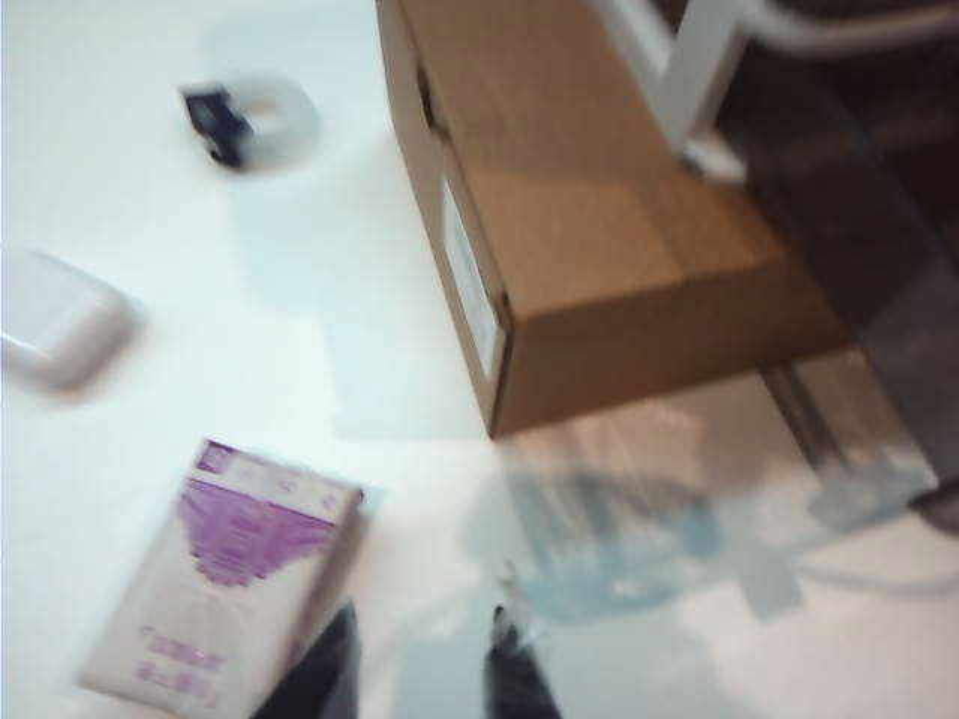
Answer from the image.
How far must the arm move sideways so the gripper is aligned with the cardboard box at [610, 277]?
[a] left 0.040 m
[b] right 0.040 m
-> b
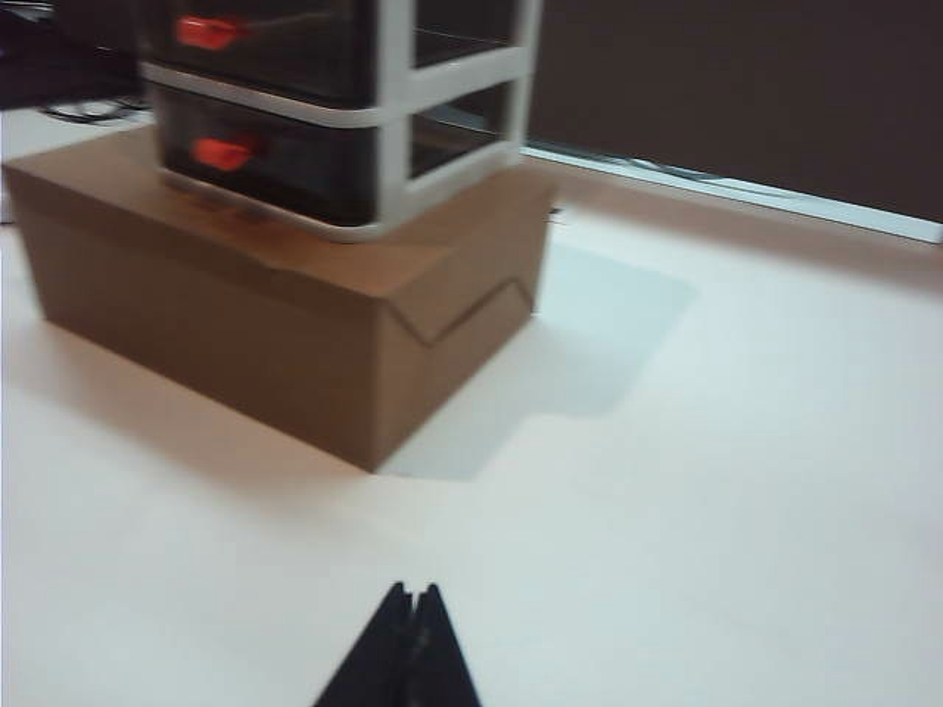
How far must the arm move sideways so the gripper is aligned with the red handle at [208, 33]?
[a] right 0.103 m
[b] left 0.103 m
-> b
